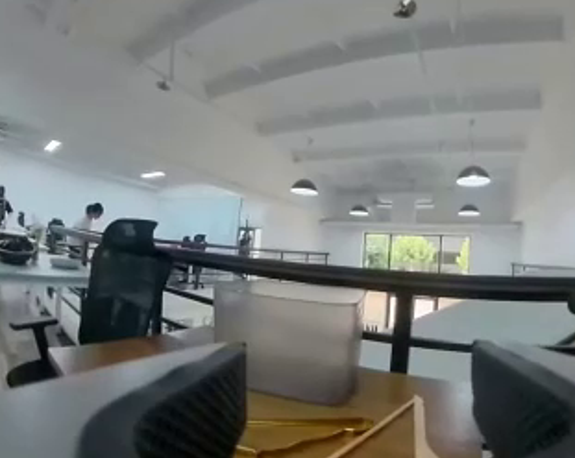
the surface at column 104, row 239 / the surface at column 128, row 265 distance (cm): 20.6
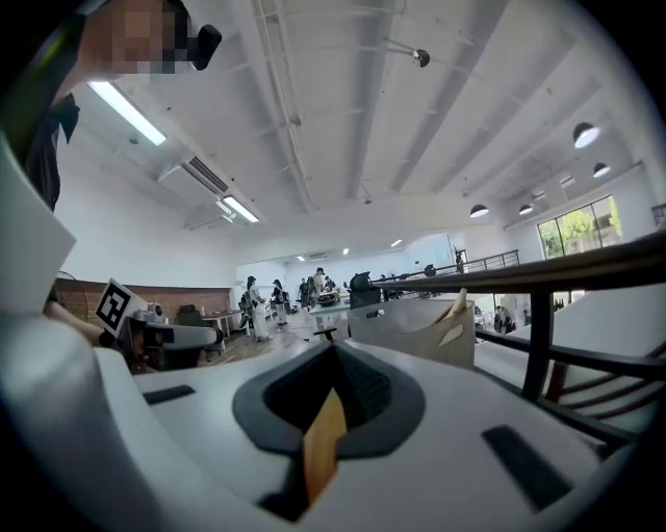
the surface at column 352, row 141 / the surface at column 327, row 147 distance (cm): 49.1
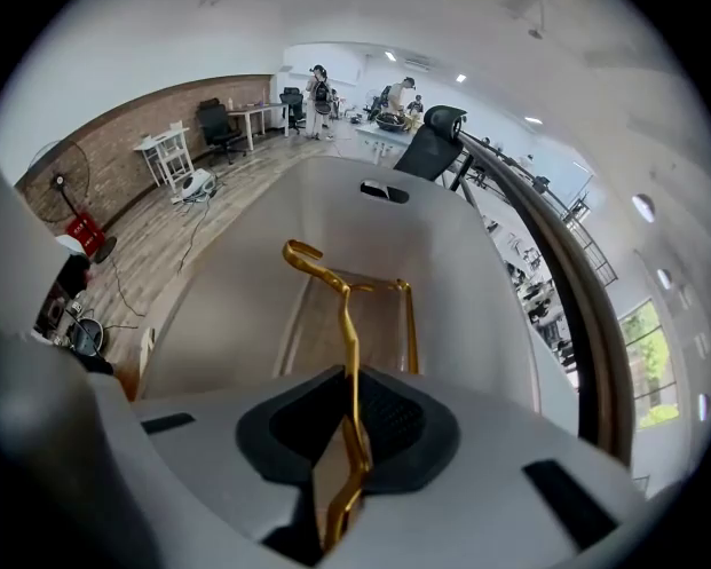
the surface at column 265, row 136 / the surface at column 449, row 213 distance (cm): 463.0
